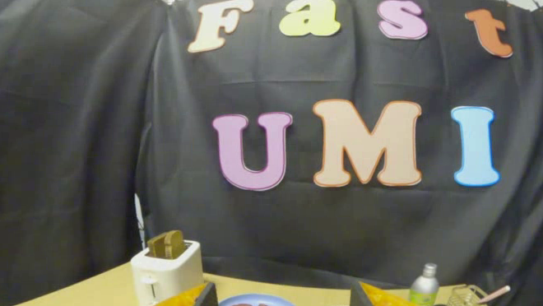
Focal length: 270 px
Query: Tell me the distance from the camera to the surface at (271, 9). I need it in m.
Result: Its depth is about 0.966 meters.
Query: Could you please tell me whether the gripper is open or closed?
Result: The gripper appears to be open, with its two fingers spread apart.
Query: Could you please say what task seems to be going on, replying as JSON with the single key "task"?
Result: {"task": "tabletop manipulation, possibly preparing toast"}
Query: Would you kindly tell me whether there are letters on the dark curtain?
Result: Yes, there are colourful letters on the dark curtain.
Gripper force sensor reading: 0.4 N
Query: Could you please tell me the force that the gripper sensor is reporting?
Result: 0.4 N
